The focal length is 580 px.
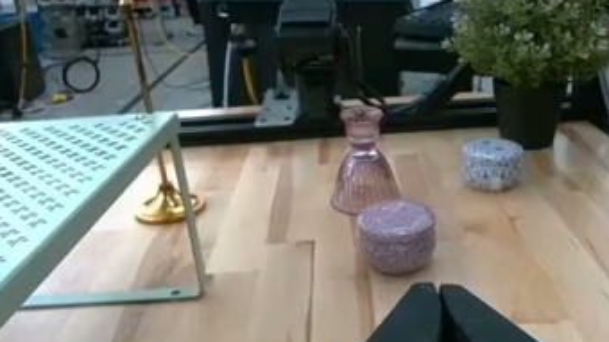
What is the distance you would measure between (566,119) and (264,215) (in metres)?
0.434

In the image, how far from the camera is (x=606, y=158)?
2.002 ft

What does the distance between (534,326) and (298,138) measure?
43.4cm

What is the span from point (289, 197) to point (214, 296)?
0.556 feet

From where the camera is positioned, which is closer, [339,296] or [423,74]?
[339,296]

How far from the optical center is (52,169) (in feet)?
1.003

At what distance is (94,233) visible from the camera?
20.99 inches

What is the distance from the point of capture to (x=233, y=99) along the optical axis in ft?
4.182

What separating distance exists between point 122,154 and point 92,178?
31 mm

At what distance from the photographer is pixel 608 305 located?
1.224 feet

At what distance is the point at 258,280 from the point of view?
440 millimetres

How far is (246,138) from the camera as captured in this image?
74.5 centimetres

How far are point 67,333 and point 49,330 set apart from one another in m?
0.015

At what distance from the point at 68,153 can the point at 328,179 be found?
32.0 cm

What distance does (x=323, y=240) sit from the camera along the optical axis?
1.603ft

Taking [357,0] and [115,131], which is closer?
[115,131]

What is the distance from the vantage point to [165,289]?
0.440m

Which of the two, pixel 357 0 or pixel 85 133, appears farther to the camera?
pixel 357 0

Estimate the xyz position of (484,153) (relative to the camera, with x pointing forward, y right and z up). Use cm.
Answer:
(55.1, 17.6, 1.8)

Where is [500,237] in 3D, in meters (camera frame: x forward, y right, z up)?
(0.470, 0.165, -0.056)

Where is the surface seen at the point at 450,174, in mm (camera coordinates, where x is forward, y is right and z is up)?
(598, 154, -4)
